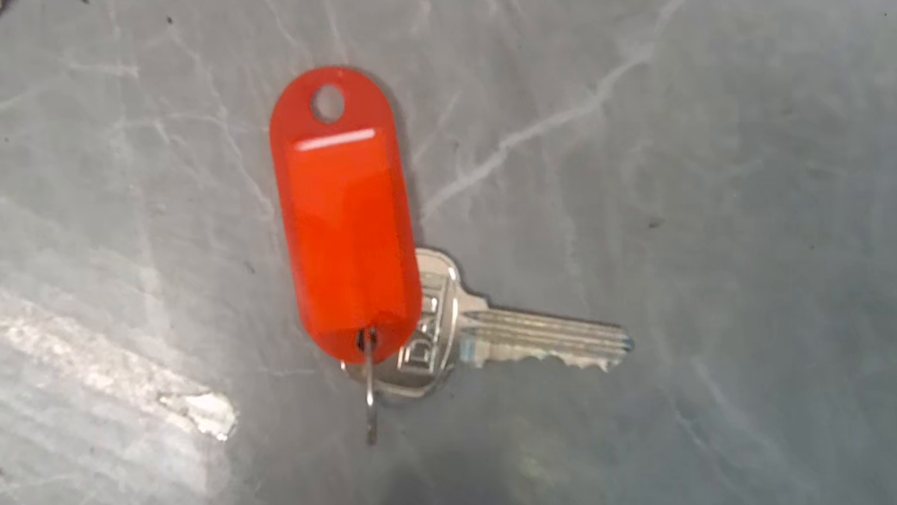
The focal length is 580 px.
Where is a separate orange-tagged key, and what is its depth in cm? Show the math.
Position in the image: (346, 211)
Opposite edges: (285, 225), (408, 205)
Size in the image = √((408 − 285)² + (225 − 205)²) = 125 px
Actual size ≈ 2.2 cm
Distance = focal length × actual size ÷ size in the image = 580 × 2.2 ÷ 125 = 10.2 cm
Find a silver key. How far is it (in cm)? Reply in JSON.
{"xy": [467, 333], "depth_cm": 10.7}
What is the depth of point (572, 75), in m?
0.105
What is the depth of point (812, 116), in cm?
10.7
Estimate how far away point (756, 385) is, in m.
0.110
